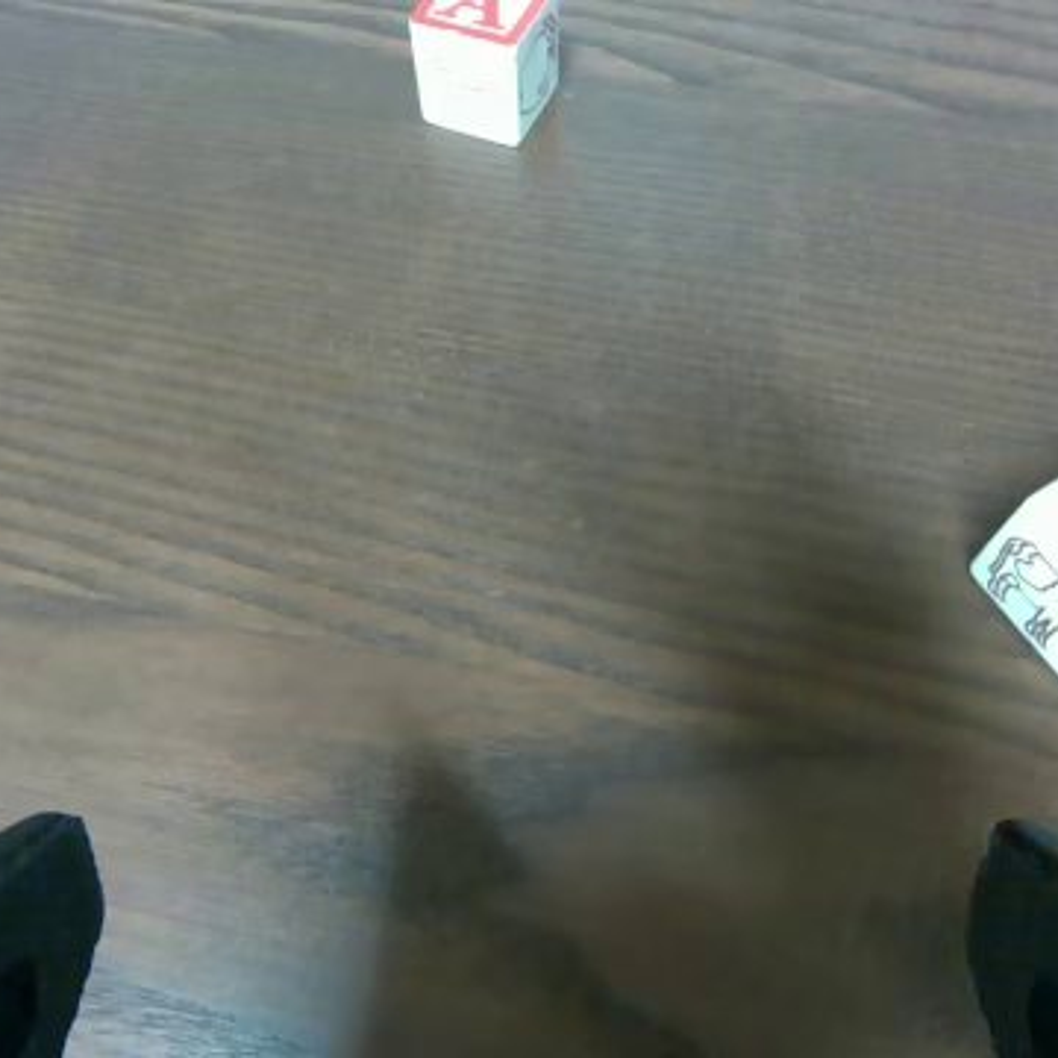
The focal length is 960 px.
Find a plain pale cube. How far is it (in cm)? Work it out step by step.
Location: (489, 48)
Edge pixels: (415, 73), (556, 73)
Apparent size = 556 - 415 = 141 px
Physical size ≈ 3.8 cm
Depth = focal length · physical size / apparent size = 960 · 3.8 / 141 = 25.9 cm
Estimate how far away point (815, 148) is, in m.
0.257
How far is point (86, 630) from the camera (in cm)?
19.7
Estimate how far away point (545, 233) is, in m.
0.245
